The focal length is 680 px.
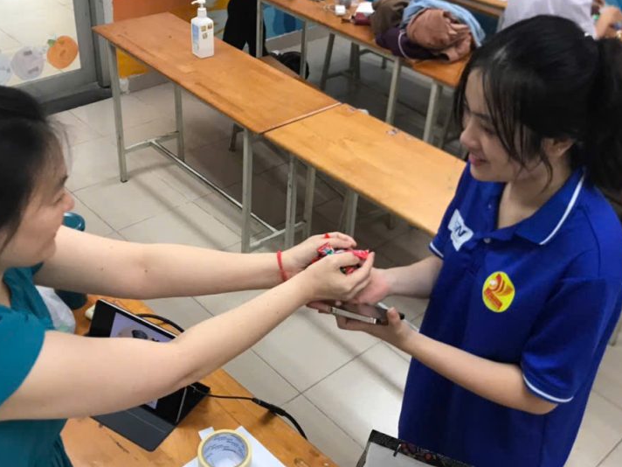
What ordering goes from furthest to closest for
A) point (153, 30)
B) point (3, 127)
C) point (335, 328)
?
point (153, 30), point (335, 328), point (3, 127)

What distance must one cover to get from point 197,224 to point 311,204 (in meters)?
0.64

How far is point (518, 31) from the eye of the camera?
104 cm

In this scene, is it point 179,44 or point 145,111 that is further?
point 145,111

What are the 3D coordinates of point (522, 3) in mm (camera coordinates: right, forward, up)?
(983, 3118, 1068)

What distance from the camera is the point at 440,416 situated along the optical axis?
1.46 m

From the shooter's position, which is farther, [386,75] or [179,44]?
[386,75]

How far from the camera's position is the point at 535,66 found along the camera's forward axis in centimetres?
99

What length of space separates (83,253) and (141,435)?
1.53 feet

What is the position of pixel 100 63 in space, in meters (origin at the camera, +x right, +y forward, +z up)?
(-1.40, 4.41, 1.12)

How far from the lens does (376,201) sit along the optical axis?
2225 mm

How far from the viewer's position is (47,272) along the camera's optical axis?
4.00 ft

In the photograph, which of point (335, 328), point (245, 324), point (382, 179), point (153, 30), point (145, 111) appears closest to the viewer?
point (245, 324)

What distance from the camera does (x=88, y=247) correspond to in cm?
127

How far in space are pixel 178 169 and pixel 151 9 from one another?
1.30m

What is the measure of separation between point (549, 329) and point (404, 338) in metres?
0.28

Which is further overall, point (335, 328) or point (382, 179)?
point (335, 328)

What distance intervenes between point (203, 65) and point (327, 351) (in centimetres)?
141

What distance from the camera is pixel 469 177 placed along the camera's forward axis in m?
1.31

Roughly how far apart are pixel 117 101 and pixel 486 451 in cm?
277

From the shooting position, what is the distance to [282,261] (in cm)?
150

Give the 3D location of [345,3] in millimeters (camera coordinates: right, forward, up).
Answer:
(202, 3926, 1347)

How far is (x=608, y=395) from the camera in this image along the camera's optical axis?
2.65 meters
